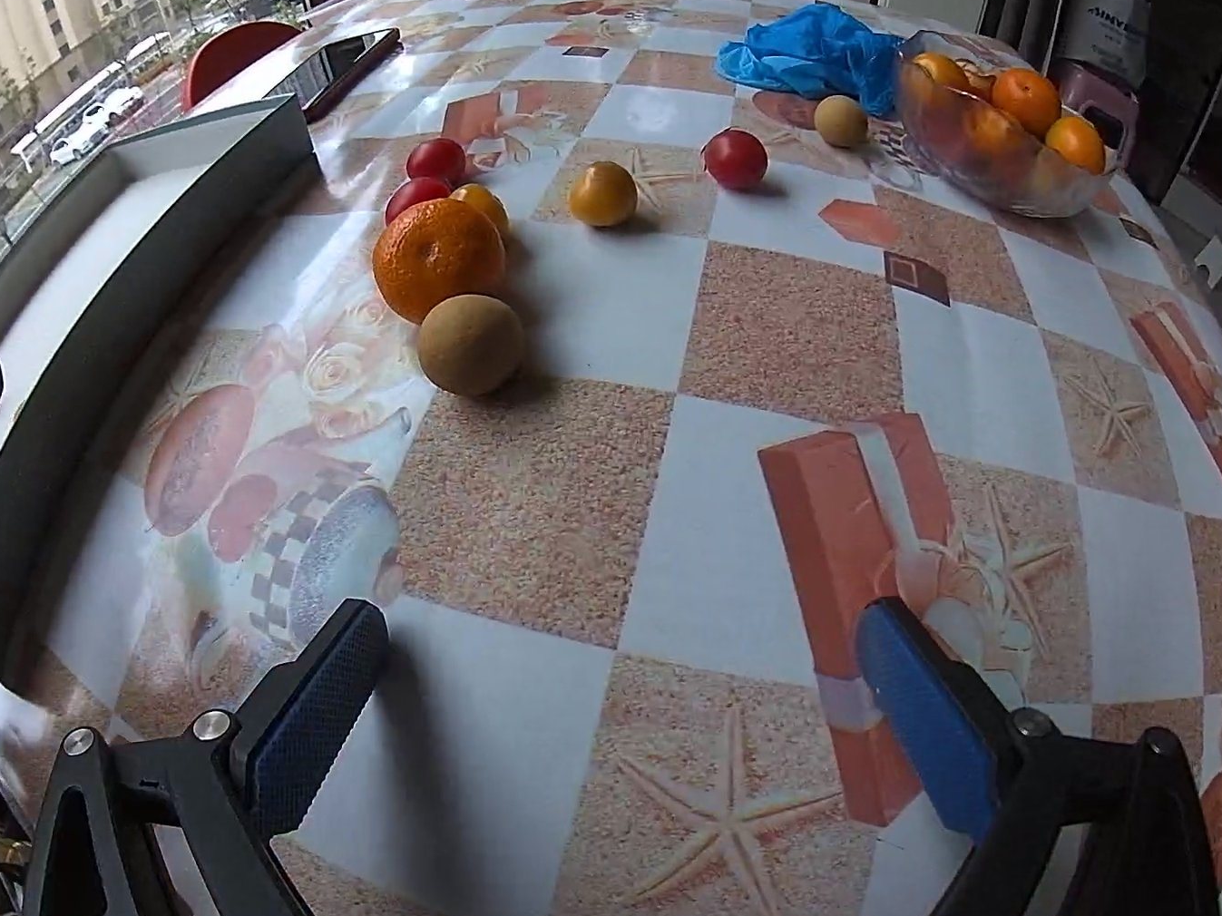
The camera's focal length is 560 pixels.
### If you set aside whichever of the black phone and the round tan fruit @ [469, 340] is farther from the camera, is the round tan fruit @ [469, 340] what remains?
yes

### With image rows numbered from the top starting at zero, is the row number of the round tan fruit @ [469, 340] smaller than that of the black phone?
no

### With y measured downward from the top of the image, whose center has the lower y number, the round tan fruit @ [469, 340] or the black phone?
the black phone

